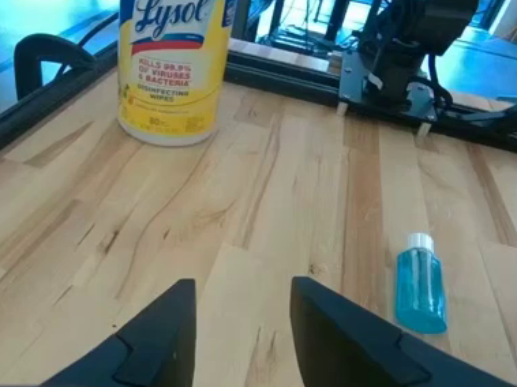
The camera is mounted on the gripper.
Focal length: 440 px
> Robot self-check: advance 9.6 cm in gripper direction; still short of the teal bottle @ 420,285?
yep
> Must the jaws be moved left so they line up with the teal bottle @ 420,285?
nope
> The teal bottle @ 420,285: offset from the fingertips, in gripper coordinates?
right 14.5 cm; down 10.1 cm; forward 18.9 cm
